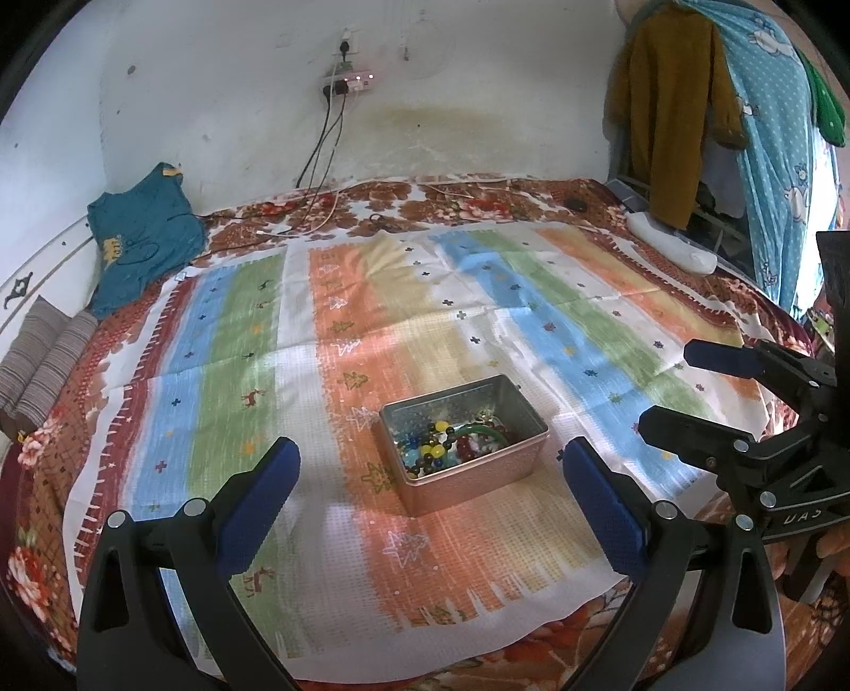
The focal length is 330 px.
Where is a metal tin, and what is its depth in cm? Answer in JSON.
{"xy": [447, 488], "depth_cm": 26.3}
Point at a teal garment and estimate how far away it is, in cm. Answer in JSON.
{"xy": [166, 226], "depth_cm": 68.9}
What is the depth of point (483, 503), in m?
0.29
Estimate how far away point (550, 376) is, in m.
0.43
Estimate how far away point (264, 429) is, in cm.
34.0
